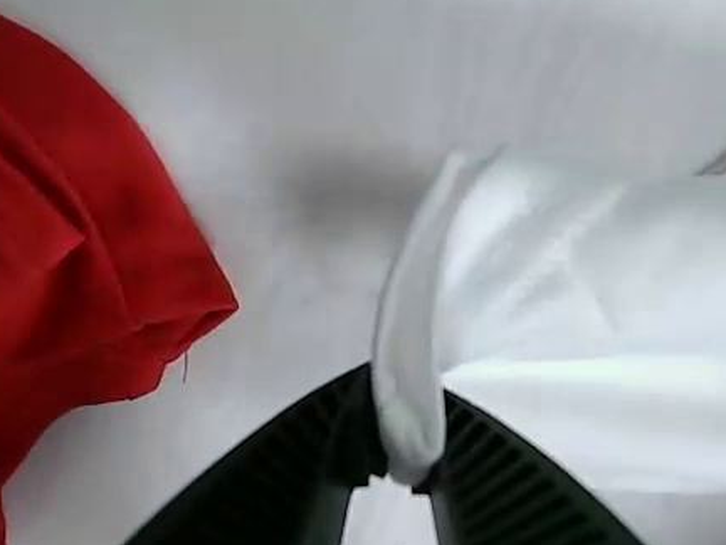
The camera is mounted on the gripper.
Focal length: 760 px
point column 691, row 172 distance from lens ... 178 mm
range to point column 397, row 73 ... 177 mm
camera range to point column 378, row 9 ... 172 mm
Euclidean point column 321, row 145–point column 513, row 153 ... 46 mm
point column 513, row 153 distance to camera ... 179 mm
